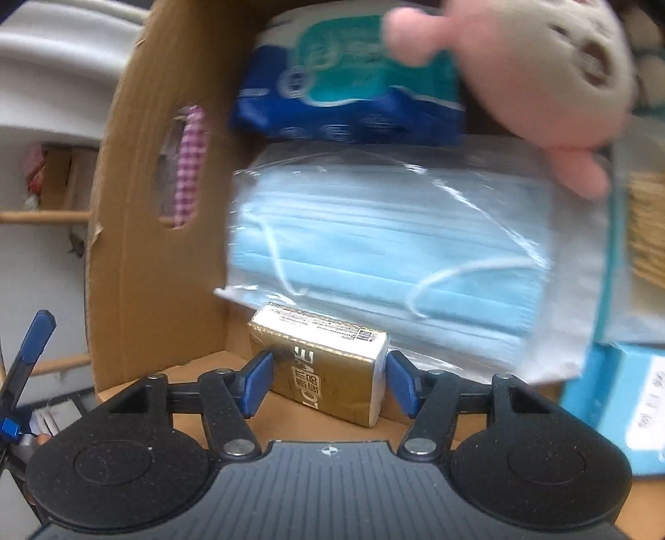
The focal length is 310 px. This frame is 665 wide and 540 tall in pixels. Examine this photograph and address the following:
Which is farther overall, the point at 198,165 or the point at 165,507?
the point at 198,165

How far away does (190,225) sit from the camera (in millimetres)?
182

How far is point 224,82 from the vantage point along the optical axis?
6.59 inches

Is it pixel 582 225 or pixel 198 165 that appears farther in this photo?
pixel 198 165

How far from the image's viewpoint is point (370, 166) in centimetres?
15.8

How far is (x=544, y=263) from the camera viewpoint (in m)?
0.124

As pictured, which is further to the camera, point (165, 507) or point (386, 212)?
point (386, 212)

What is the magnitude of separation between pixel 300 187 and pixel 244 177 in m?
0.042

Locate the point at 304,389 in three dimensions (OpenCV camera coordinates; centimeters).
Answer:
(-1.2, 4.8, 13.7)

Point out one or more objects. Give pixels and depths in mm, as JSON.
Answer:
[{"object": "cardboard box", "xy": [137, 258], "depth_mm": 154}, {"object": "gold pack", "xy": [320, 370], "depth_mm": 126}]

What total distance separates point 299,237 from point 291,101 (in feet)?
0.264

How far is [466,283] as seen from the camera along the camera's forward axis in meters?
0.139

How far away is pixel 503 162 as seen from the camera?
0.126 metres

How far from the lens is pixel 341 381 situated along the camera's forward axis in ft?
0.405

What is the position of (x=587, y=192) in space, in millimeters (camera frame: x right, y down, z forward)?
(112, -41, 97)

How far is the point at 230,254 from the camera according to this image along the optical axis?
0.651 feet

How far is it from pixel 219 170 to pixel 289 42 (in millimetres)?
96

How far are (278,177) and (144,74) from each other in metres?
0.106
